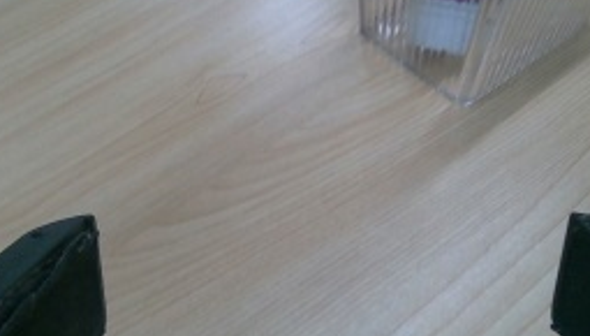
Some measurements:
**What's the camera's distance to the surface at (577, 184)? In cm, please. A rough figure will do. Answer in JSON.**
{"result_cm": 22}

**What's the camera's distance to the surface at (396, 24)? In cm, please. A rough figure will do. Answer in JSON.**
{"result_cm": 26}

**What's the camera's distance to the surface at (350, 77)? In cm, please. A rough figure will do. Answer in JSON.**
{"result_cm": 27}

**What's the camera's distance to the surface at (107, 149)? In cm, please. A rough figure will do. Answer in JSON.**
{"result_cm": 25}

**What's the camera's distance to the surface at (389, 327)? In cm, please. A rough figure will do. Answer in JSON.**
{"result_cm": 19}

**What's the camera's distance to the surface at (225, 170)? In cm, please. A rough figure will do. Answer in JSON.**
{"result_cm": 24}

